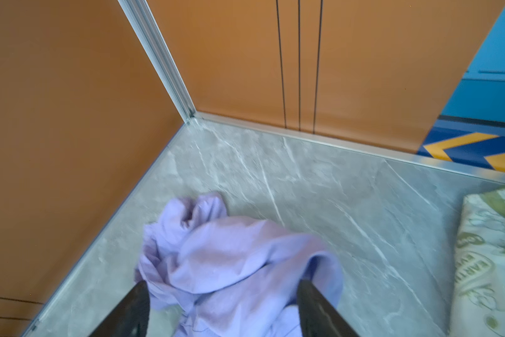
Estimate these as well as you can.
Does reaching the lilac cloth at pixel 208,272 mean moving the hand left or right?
left
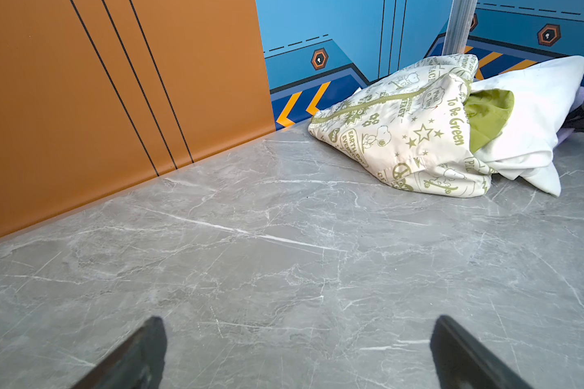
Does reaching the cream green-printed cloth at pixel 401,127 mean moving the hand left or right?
right
